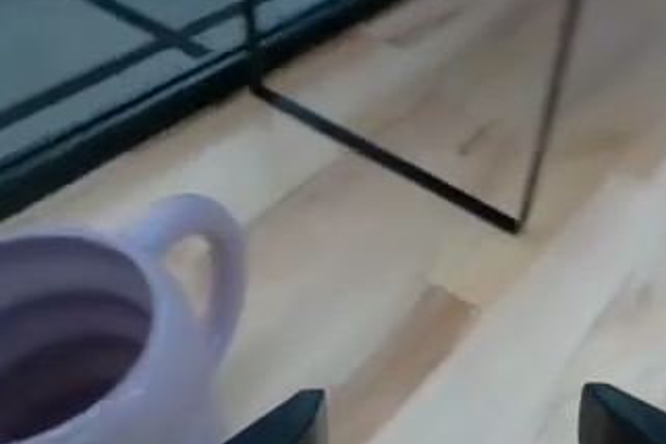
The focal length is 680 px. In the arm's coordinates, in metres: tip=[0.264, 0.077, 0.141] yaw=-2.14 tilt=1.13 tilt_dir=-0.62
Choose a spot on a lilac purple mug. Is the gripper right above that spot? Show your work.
Lilac purple mug: pixel (30, 366)
Where the gripper would land: below the image
Offset right in the image ≈ -0.118 m
Offset up in the image ≈ 0.074 m
Image right, in the arm's axes = (cos(yaw), sin(yaw)) = (cos(-2.14), sin(-2.14)) = (-0.539, -0.842)
Image up, in the arm's axes = (-sin(yaw), cos(yaw)) = (0.842, -0.539)
Move = offset right × image right + offset up × image up = -0.118 × (-0.539, -0.842) + 0.074 × (0.842, -0.539) = (0.126, 0.059) m
Target = tip + move = (0.264, 0.077) + (0.126, 0.059) = (0.390, 0.136) m
Distance to move = √(0.126² + 0.059²) = 0.139 m
Lined up (within 0.02 m)? 0.139 ≥ 0.02, so no
